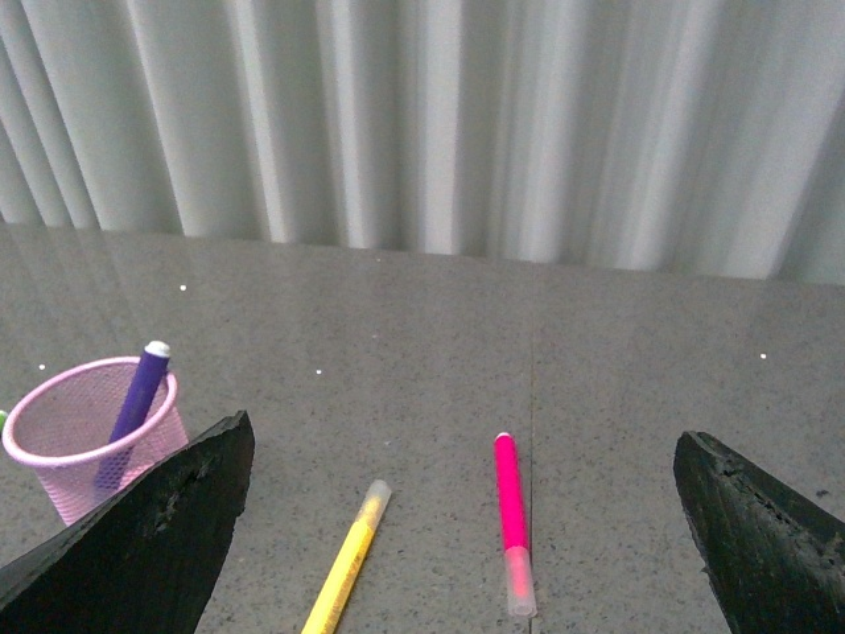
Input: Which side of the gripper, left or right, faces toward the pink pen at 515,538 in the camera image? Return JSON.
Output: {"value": "right"}
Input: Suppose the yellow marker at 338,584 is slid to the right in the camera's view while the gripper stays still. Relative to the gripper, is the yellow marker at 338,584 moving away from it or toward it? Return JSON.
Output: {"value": "toward it"}
